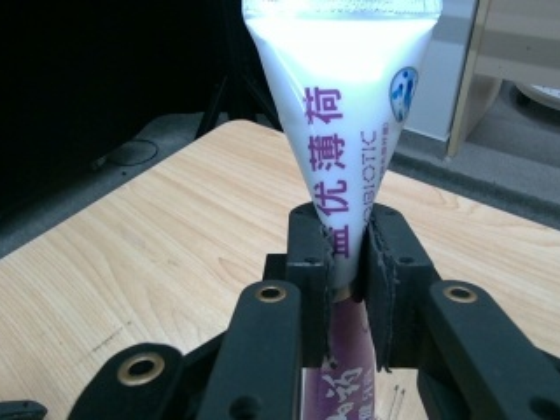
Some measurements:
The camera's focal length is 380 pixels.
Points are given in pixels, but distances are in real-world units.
| Euclidean distance the spot at pixel [104, 181] to the spot at pixel [515, 98] | 1.78 metres |
| distance from camera to the spot at pixel [415, 153] | 1.41 metres |
| the spot at pixel [4, 195] depth estimate | 1.29 metres |
| the spot at pixel [553, 286] depth from viewpoint | 0.26 metres |
| the spot at pixel [209, 95] z distance from camera | 1.64 metres |
| the spot at pixel [515, 98]/the spot at pixel [454, 398] closer to camera | the spot at pixel [454, 398] |
| depth of the spot at pixel [104, 181] | 1.53 metres |
